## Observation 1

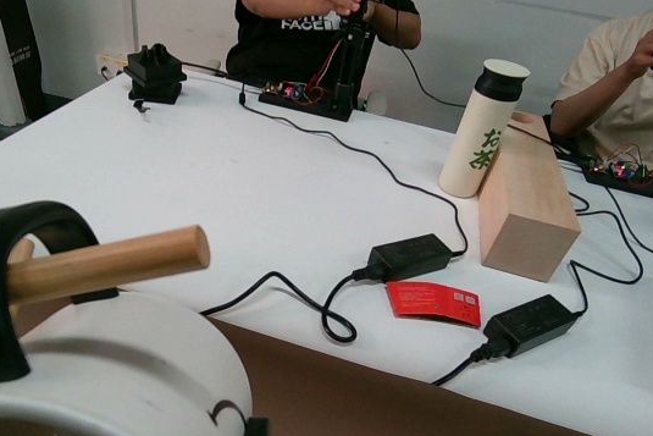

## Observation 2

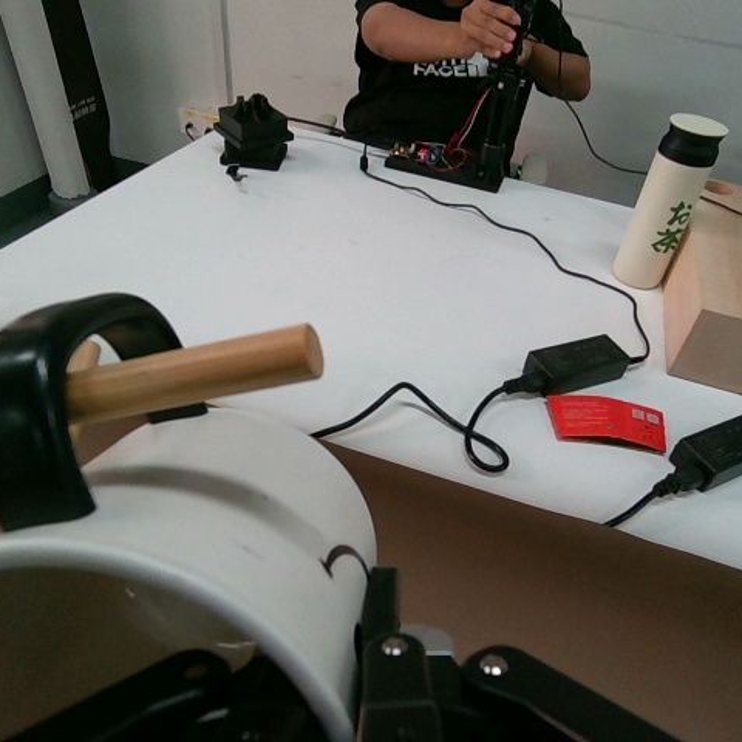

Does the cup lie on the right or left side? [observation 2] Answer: left
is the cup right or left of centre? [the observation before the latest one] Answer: left
